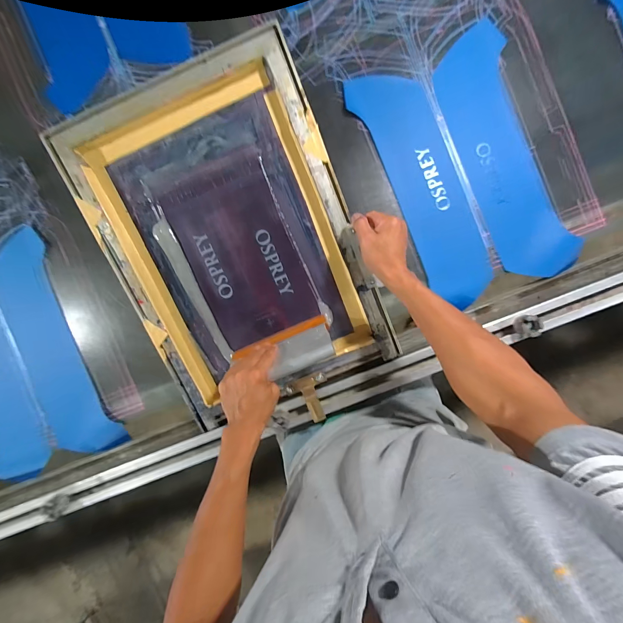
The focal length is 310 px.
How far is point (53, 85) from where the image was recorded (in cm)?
61.6

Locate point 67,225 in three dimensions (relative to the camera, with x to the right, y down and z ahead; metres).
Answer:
(-0.503, -0.178, 0.632)

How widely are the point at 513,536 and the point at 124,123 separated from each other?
2.351ft

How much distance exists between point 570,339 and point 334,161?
1422mm

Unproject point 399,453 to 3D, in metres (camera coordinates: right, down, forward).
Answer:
(0.103, 0.166, 0.358)

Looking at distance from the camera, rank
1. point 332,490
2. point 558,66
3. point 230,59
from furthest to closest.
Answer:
point 558,66
point 230,59
point 332,490

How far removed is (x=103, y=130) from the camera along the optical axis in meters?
0.517

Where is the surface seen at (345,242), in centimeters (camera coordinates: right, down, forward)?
(6.1, -12.4, 54.8)

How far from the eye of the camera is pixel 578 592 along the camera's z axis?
0.518 feet

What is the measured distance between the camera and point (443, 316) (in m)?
0.426

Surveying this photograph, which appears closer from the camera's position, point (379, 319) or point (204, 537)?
point (204, 537)

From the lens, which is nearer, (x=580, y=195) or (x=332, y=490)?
(x=332, y=490)

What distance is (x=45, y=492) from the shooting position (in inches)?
24.84

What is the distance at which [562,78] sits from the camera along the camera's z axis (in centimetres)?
56.8

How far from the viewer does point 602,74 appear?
1.827 feet

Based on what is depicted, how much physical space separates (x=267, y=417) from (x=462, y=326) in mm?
311

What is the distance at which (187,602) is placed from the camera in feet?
1.130

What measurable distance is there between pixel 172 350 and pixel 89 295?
23.3 centimetres

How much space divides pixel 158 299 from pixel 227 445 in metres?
0.303

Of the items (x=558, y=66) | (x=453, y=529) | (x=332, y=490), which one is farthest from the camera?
(x=558, y=66)

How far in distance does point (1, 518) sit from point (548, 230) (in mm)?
1211

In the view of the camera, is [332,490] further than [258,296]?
No

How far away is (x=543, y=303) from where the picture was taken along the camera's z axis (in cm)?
57.7
